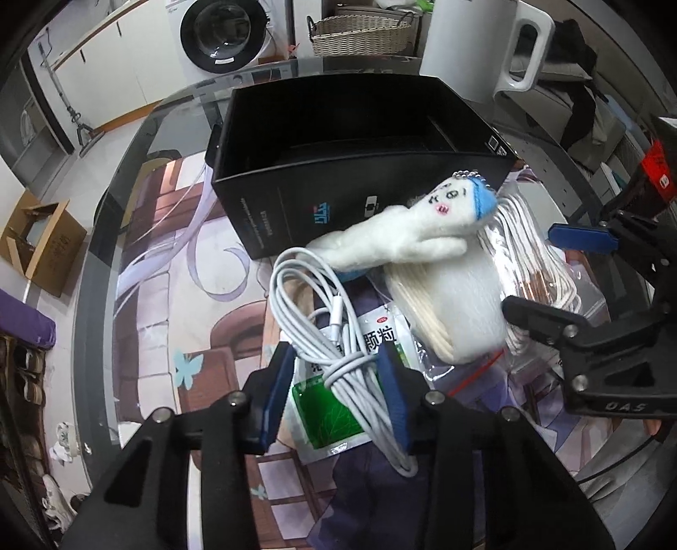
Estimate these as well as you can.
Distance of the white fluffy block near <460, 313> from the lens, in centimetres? 12.3 centimetres
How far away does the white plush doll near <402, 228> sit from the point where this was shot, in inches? 4.9 inches
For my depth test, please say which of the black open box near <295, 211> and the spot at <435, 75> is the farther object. The spot at <435, 75>
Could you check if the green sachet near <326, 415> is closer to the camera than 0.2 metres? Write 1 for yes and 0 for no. 1
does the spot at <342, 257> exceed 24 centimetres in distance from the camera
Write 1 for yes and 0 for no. 0
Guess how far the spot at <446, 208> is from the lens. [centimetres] 11.2 centimetres
